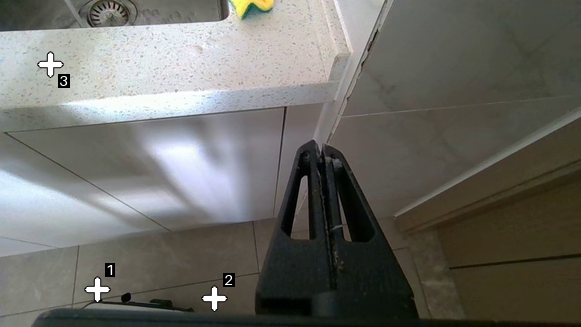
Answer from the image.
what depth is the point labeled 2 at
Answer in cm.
112.0

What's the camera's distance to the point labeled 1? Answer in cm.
110.8

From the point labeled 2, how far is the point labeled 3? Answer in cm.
102.9

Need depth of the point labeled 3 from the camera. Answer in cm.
28.8

